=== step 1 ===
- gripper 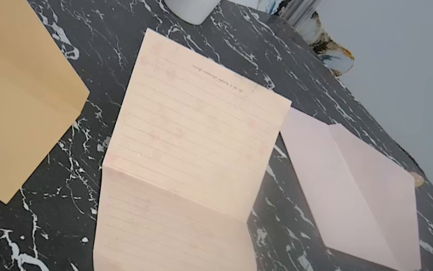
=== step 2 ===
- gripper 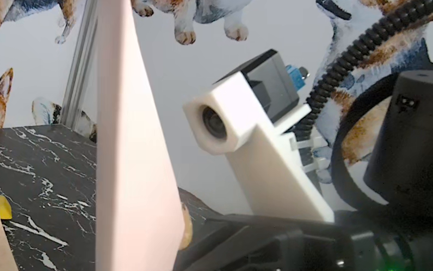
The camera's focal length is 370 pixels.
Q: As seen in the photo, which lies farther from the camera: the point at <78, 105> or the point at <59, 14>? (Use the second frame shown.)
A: The point at <78, 105>, by depth.
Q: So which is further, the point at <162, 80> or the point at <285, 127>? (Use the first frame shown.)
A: Looks like the point at <285, 127>.
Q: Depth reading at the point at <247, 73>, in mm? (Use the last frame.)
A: Around 182 mm.
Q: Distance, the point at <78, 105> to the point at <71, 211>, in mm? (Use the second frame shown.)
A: They're about 414 mm apart.
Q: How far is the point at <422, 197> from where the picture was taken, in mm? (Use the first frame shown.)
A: About 624 mm from the camera.
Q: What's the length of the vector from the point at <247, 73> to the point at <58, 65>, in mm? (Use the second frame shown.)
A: I'd say 707 mm.
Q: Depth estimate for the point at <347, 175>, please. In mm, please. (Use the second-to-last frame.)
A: Looks like 516 mm.
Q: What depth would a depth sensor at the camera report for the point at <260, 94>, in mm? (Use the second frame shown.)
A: The depth is 184 mm.
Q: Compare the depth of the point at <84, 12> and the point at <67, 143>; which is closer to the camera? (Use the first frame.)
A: Closer: the point at <67, 143>
